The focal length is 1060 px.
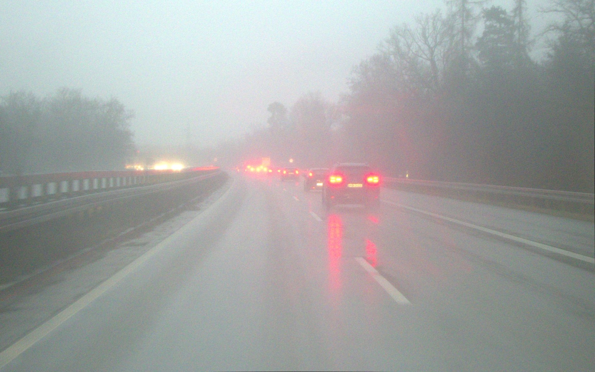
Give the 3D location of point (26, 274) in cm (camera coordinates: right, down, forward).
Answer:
(-335, 114, 1324)

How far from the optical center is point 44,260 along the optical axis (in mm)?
14014

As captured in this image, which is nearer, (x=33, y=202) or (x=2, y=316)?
(x=2, y=316)

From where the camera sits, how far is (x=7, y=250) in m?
13.8

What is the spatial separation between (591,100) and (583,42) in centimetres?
151

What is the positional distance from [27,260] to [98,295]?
7.16ft

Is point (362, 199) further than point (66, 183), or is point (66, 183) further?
point (362, 199)

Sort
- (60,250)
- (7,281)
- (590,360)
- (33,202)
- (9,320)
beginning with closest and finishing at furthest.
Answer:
(590,360)
(9,320)
(7,281)
(60,250)
(33,202)

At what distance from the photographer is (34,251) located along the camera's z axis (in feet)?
46.0

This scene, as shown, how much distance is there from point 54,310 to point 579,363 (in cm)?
536

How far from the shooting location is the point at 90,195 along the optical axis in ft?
79.9

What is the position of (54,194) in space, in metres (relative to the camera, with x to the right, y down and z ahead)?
(-4.61, 0.23, 20.27)

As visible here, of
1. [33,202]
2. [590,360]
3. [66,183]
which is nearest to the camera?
[590,360]

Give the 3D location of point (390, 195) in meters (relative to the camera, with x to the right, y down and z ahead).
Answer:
(3.14, 0.45, 35.38)

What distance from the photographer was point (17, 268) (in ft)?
44.8

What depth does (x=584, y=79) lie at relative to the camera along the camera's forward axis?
2711 cm

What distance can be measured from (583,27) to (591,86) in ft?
4.88

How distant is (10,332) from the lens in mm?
9353

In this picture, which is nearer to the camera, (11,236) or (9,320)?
(9,320)

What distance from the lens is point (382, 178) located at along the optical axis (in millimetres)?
35087

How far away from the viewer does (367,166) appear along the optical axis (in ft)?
115

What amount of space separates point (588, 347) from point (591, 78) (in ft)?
63.1

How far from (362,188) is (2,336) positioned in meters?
26.2
